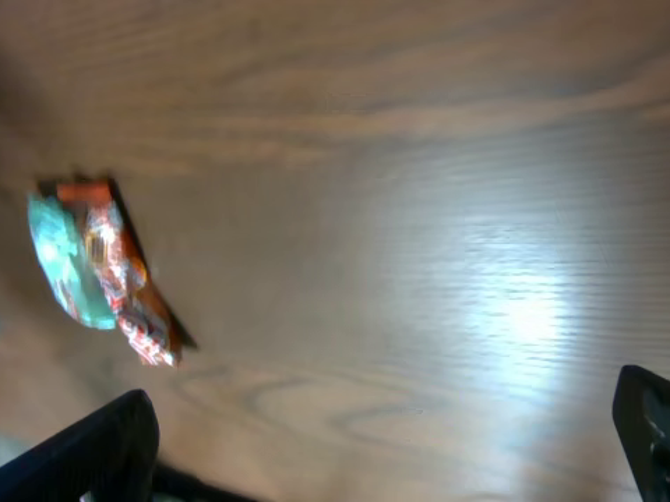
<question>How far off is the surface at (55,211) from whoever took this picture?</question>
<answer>~37.6 cm</answer>
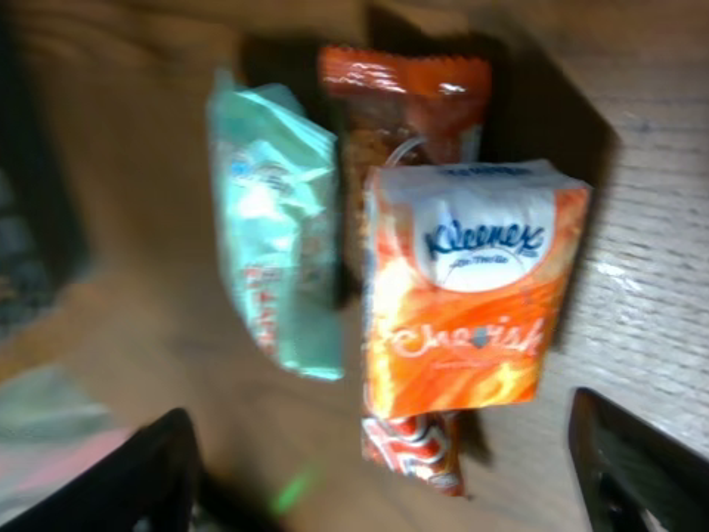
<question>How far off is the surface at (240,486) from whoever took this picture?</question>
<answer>~42.7 cm</answer>
